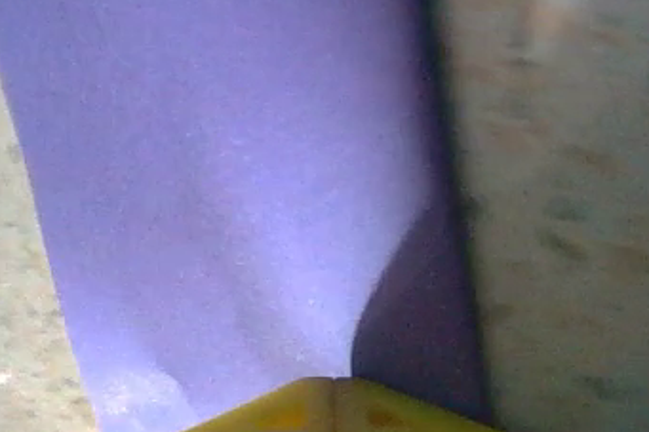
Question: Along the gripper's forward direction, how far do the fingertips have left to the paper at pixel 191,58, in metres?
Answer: About 0.021 metres along the axis.

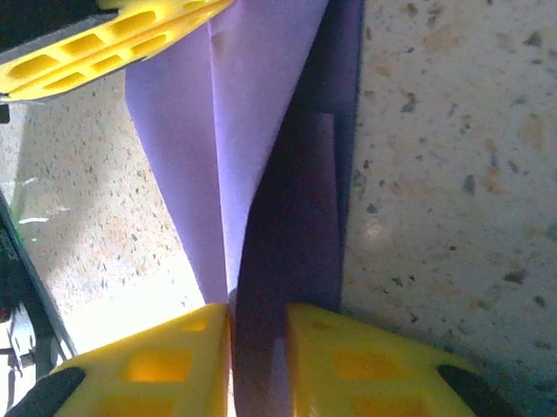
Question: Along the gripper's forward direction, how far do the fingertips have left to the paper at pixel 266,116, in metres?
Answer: About 0.019 metres along the axis.

